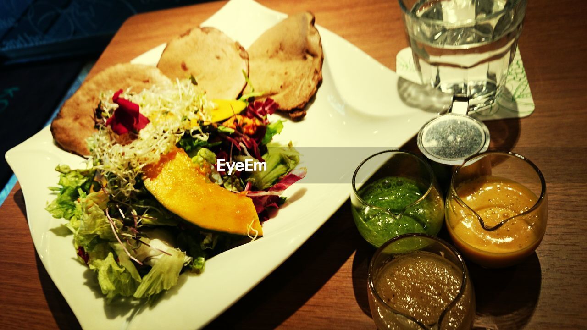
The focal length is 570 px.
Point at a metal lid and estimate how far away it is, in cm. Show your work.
Location: (452, 138)
Edges: (418, 142), (488, 134)
Size in pixels = √((488 - 418)² + (142 - 134)²) = 70 px
Actual size ≈ 4.7 cm
Distance = focal length × actual size / size in pixels = 570 × 4.7 / 70 = 38.3 cm
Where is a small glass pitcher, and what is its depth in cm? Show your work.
Location: (496, 209)
Edges: (493, 266), (500, 151)
Size in pixels = √((500 - 493)² + (266 - 151)²) = 115 px
Actual size ≈ 6.8 cm
Distance = focal length × actual size / size in pixels = 570 × 6.8 / 115 = 33.7 cm
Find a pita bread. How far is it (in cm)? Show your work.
Location: (88, 101)
Edges: (53, 137), (148, 66)
Size in pixels = √((148 - 53)² + (137 - 66)²) = 119 px
Actual size ≈ 10.1 cm
Distance = focal length × actual size / size in pixels = 570 × 10.1 / 119 = 48.4 cm
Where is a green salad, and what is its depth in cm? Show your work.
Location: (134, 211)
Edges: (73, 252), (274, 102)
Size in pixels = √((274 - 73)² + (252 - 102)²) = 251 px
Actual size ≈ 17.7 cm
Distance = focal length × actual size / size in pixels = 570 × 17.7 / 251 = 40.2 cm
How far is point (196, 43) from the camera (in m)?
0.52
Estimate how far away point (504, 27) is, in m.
0.41
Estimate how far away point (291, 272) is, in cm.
38.0
